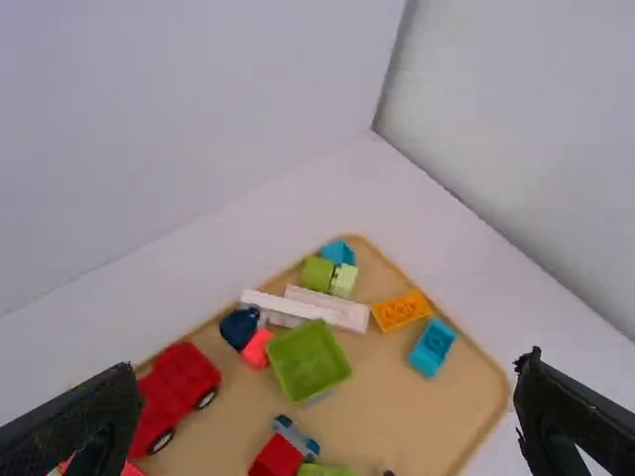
If paint floods the photo upward from the bottom, does the car located at [182, 384] stay clear of it longer than the block located at [318, 270]? No.
In a horizontally flipped copy of this photo, is the block located at [318, 270] to the left or right of the car located at [182, 384]? Left.
Reading across the image the way English is read, which one comes earlier, the block located at [318, 270] or the car located at [182, 384]? The car.
